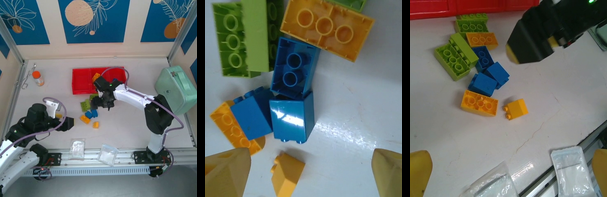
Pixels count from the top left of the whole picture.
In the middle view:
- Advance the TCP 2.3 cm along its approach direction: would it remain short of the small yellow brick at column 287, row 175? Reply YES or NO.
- YES
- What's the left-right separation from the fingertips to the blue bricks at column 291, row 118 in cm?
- Left: 1.7 cm
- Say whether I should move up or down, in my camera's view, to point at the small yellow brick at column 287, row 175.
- Down
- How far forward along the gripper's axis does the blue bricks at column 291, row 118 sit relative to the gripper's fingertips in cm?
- 4.7 cm
